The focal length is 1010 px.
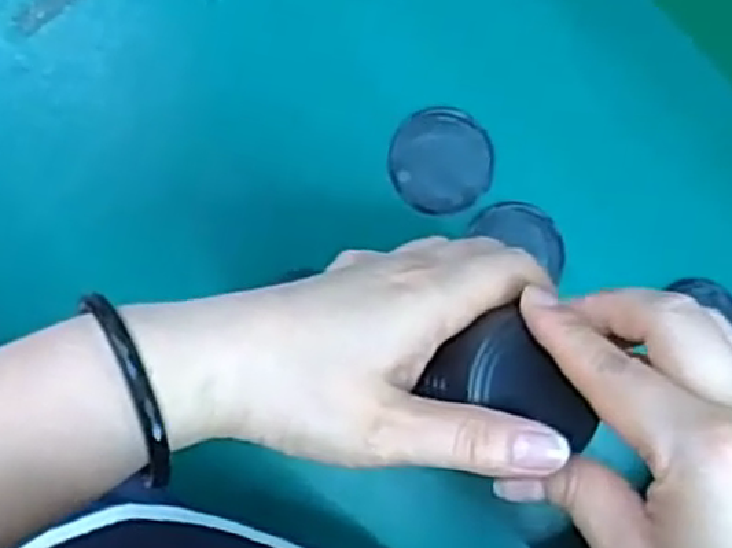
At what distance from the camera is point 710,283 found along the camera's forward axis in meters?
0.508

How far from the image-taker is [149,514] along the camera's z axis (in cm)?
41.8

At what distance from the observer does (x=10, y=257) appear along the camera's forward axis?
0.472 metres

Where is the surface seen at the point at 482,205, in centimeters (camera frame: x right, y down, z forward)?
(5.7, -3.4, 49.1)

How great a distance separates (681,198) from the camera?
1.655 feet

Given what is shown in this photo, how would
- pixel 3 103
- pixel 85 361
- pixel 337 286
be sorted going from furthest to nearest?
pixel 3 103 → pixel 337 286 → pixel 85 361

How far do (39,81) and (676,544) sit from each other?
34.1 cm

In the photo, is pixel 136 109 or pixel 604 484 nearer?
pixel 604 484

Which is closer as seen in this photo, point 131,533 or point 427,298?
point 427,298

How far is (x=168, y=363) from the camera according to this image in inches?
11.53

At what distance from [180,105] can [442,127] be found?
0.412 feet

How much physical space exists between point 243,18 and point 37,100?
0.102 m

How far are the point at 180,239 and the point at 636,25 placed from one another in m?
0.247

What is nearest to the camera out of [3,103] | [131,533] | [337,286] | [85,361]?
[85,361]

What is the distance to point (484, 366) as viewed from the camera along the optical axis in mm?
324

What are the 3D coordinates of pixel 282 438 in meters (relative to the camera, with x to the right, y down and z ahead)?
(-0.025, 0.049, 0.306)

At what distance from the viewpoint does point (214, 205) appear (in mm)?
480

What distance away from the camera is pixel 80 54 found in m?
0.465

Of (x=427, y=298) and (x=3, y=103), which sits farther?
(x=3, y=103)

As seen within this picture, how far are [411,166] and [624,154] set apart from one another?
0.355 ft

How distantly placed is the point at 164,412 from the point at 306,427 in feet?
0.141

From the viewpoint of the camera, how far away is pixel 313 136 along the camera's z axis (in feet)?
1.580

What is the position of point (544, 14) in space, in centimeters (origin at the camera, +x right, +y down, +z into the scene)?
(8.6, -12.6, 48.4)
